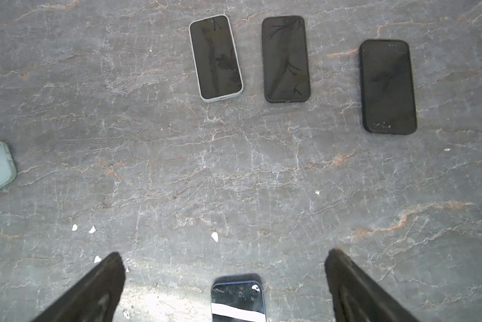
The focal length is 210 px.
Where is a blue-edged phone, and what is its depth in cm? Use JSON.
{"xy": [238, 298], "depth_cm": 28.5}
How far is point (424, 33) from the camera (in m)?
0.363
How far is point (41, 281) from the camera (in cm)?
31.9
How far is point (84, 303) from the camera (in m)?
0.070
